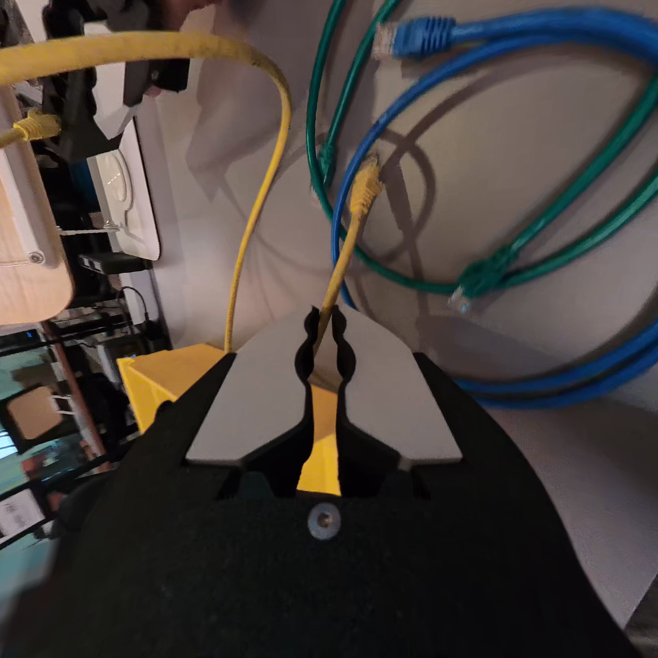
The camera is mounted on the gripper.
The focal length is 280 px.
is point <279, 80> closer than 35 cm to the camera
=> yes
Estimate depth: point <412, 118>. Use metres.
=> 0.156 m
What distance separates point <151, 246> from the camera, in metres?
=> 0.411 m
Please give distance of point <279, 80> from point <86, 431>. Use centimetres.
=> 290.6 cm
